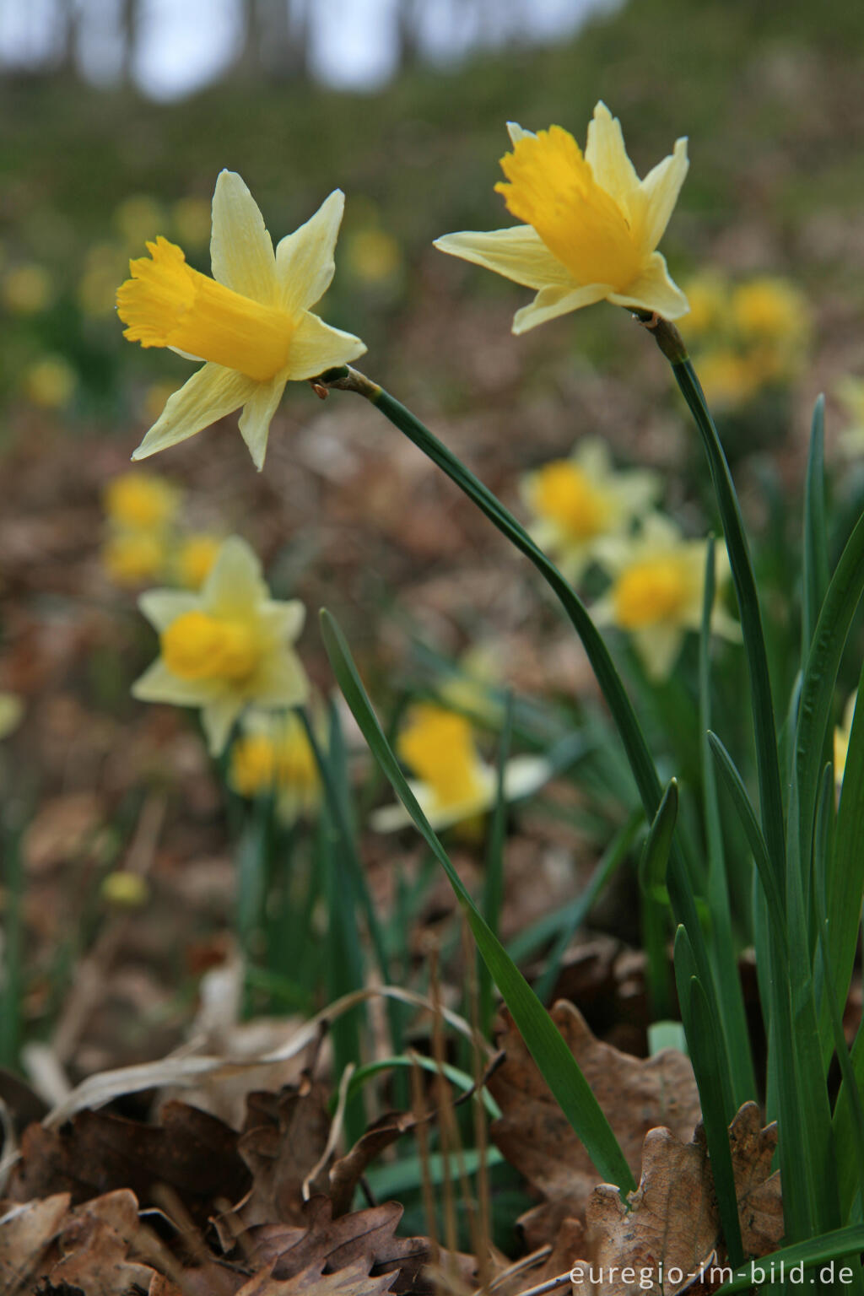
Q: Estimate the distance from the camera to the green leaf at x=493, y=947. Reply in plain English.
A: Roughly 8.5 in.
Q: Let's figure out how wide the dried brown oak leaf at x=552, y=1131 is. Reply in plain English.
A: Approximately 1.8 in.
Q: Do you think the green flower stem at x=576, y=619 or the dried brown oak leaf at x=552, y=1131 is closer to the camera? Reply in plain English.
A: Pretty sure it's the green flower stem.
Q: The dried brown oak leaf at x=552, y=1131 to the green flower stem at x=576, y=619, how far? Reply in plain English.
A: Approximately 5.1 in.
